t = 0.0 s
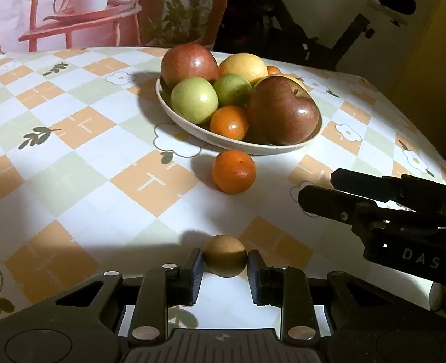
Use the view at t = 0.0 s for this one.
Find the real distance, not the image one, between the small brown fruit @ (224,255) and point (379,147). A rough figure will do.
I get 13 inches.
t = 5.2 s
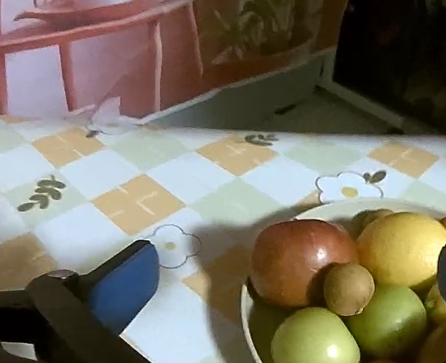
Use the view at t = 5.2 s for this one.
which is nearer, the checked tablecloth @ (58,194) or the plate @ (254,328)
I'd say the plate.
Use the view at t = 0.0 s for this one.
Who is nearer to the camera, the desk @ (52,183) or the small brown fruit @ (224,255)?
The nearer one is the small brown fruit.
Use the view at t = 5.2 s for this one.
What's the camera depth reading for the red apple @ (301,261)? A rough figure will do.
The red apple @ (301,261) sits about 10 inches away.
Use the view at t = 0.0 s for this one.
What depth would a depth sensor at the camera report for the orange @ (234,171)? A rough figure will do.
8 inches, roughly.
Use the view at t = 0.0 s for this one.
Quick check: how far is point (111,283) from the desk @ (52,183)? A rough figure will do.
Around 6 inches, point to point.
